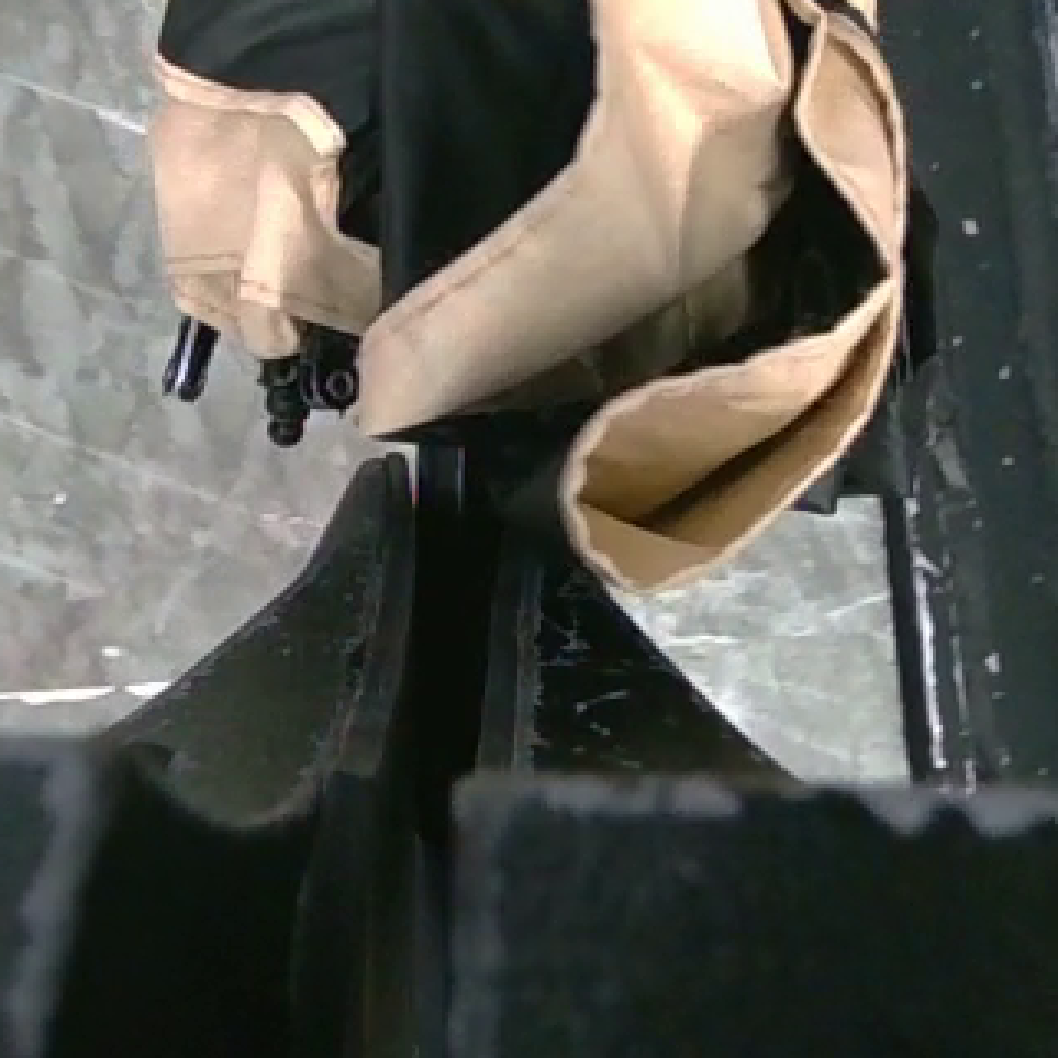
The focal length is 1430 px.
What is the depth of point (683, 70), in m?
0.10
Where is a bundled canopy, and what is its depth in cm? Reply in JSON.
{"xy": [529, 130], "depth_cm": 10.5}
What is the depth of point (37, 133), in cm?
33.8
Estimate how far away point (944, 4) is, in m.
0.41
